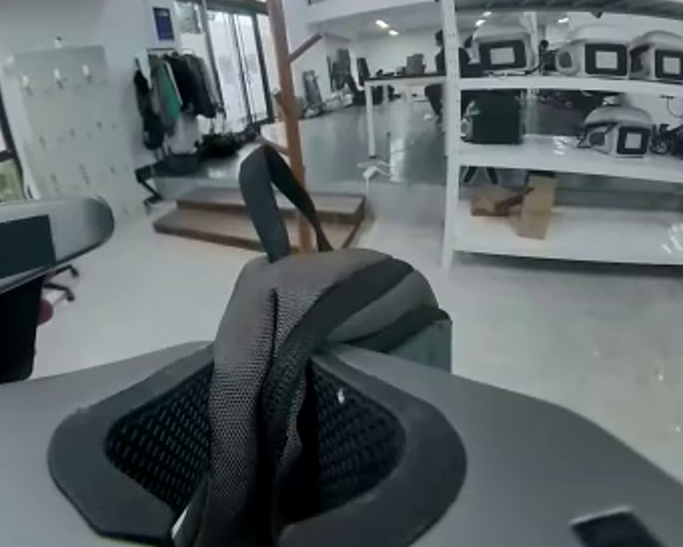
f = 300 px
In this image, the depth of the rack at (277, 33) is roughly 48 cm.
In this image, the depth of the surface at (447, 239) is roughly 166 cm.
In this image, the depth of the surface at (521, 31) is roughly 111 cm.
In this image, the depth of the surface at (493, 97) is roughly 139 cm.
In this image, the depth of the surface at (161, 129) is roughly 265 cm.
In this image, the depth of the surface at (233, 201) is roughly 235 cm.
